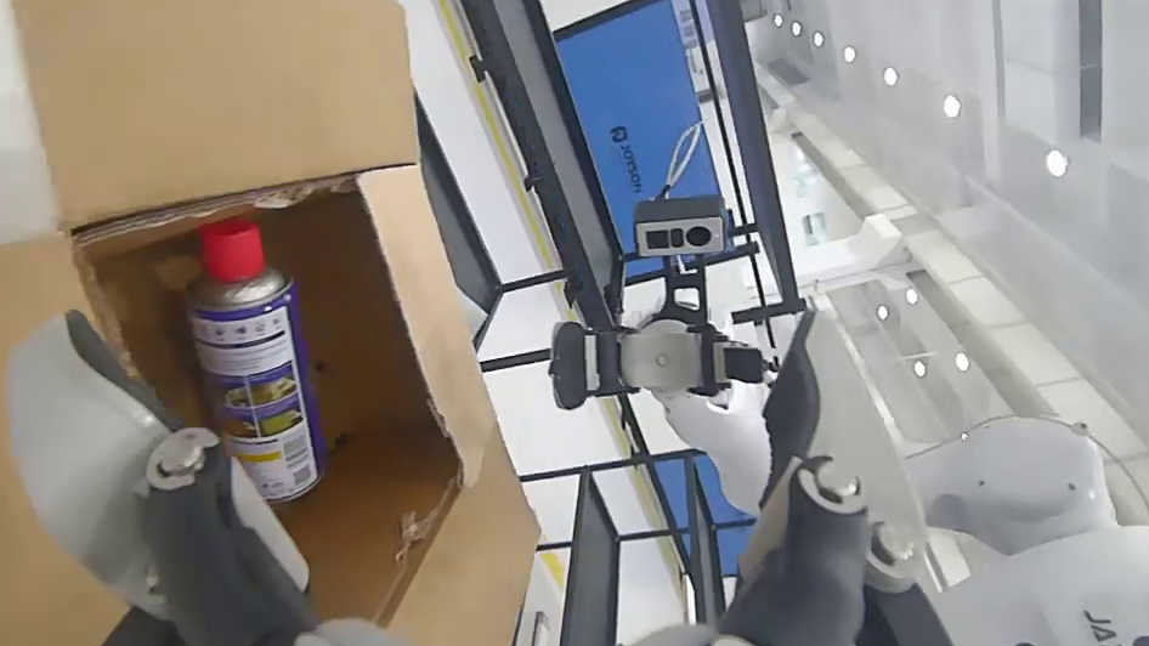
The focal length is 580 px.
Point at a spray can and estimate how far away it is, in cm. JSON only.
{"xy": [254, 355], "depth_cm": 34.9}
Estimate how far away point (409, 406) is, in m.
0.444
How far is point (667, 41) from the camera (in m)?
2.743
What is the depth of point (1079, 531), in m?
0.463
